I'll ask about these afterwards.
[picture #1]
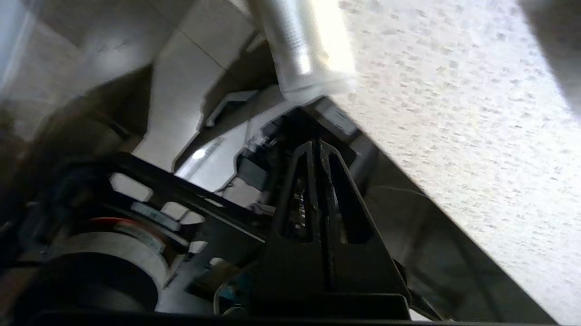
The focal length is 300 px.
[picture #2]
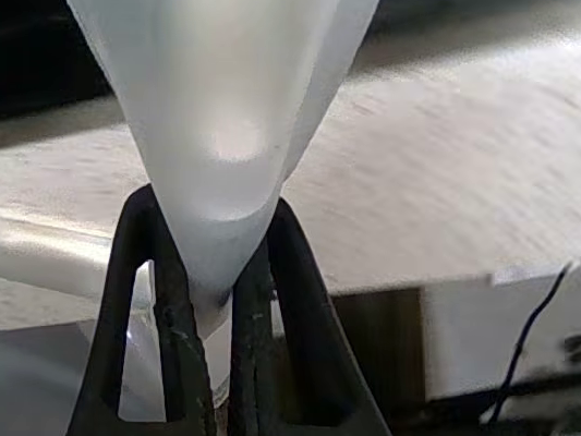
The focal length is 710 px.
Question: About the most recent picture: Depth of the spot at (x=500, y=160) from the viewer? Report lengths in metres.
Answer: 0.25

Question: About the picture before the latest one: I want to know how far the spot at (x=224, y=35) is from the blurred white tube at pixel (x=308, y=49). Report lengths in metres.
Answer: 0.95

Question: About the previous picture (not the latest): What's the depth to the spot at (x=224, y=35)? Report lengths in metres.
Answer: 0.98

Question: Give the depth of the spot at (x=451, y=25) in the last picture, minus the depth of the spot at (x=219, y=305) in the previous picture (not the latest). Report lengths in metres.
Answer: -0.10

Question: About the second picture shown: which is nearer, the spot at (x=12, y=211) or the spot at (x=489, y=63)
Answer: spot at (x=489, y=63)

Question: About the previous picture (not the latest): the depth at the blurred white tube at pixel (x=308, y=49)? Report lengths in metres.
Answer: 0.15

